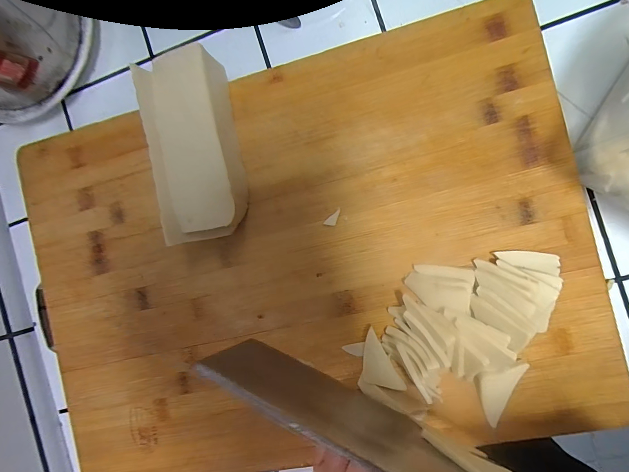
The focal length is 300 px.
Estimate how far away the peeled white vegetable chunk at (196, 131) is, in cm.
23.1
